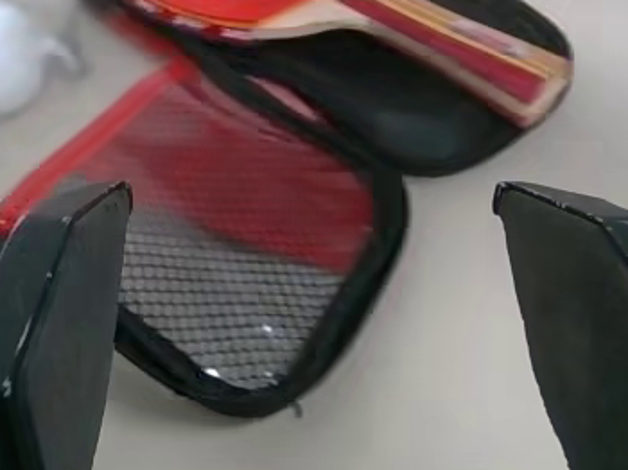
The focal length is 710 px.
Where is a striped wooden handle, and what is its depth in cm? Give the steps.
Pixel: (506, 70)
Endpoints: (341, 5), (557, 98)
Apparent size = √((557 − 341)² + (98 − 5)²) = 235 px
Physical size ≈ 9.5 cm
Depth = focal length × physical size / apparent size = 710 × 9.5 / 235 = 28.7 cm
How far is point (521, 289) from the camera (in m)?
0.099
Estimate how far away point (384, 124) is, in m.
0.271
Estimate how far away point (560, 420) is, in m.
0.083
